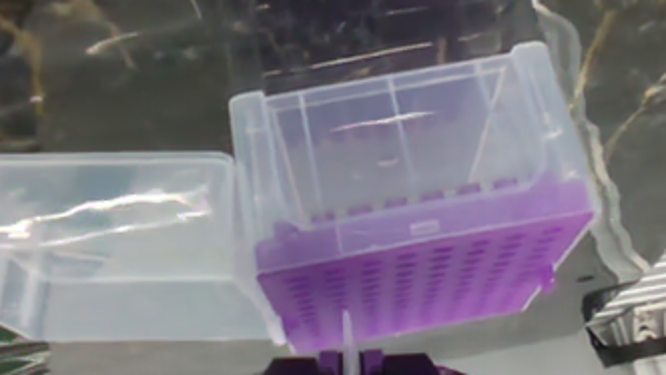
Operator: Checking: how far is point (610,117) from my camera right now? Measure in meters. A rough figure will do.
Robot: I'd say 0.28 meters.
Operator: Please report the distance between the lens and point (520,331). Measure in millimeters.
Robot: Maybe 704 millimeters.
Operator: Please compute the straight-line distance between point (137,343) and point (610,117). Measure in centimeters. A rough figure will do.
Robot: That's roughly 28 centimeters.
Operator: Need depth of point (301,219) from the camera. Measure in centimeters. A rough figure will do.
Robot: Roughly 21 centimeters.
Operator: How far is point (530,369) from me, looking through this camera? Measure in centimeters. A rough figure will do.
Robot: Depth: 80 centimeters.
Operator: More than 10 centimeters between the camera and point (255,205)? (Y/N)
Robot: Y
